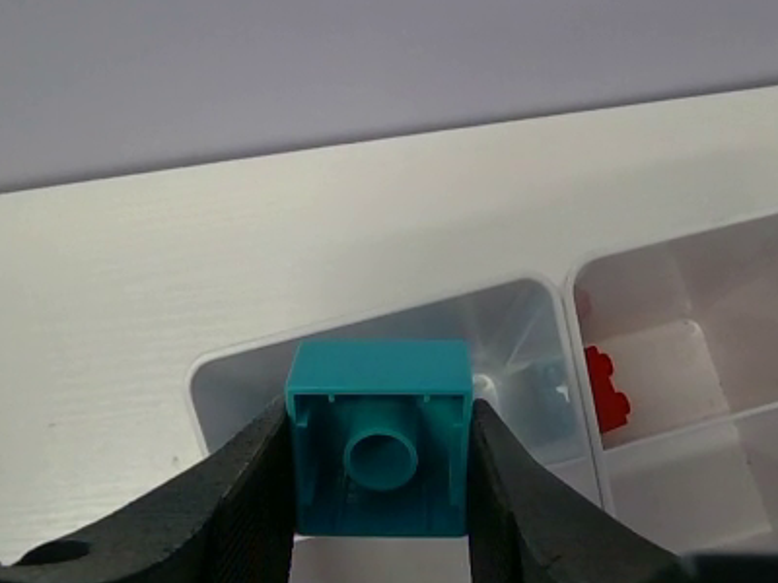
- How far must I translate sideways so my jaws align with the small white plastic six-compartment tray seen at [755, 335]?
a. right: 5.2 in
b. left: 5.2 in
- a
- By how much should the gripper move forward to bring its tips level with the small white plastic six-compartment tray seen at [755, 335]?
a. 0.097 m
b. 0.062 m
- a
